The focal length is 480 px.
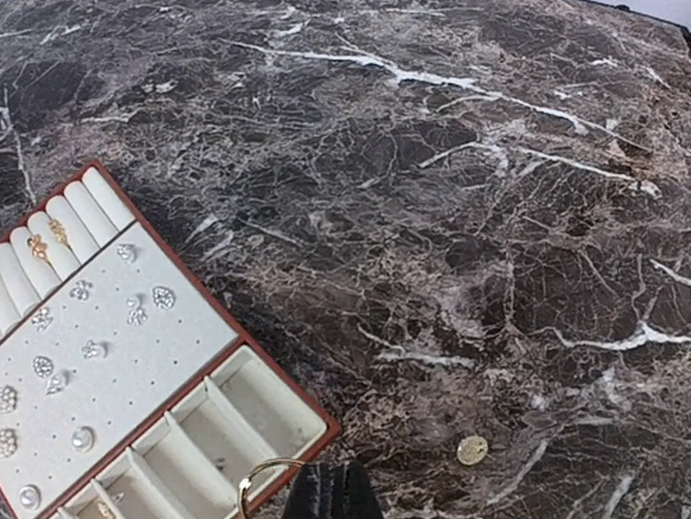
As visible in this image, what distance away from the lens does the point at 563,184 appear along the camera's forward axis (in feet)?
0.898

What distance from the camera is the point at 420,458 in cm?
20.9

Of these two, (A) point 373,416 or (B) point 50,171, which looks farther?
(B) point 50,171

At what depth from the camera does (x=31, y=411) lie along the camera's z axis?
19.3 cm

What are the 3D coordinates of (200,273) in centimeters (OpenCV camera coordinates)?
(-7.8, 0.8, 25.1)

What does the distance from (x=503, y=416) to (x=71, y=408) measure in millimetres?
208

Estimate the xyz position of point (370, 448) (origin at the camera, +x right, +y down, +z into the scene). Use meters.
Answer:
(0.012, 0.088, 0.211)

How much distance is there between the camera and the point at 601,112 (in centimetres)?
30.2

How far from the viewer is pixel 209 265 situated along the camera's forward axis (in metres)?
0.253

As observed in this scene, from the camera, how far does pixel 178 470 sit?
189mm

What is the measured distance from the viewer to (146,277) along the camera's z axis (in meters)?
0.225

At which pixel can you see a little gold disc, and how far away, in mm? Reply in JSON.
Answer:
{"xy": [470, 450], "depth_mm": 205}

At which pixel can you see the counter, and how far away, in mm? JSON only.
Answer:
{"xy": [481, 184], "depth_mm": 274}

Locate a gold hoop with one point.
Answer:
[262, 479]

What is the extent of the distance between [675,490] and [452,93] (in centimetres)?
28.1

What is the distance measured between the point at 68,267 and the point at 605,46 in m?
0.428

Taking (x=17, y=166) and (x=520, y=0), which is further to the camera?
(x=520, y=0)

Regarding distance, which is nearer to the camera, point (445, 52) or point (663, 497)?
point (663, 497)

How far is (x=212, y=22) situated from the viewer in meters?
0.348

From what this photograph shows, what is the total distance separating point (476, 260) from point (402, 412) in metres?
0.090
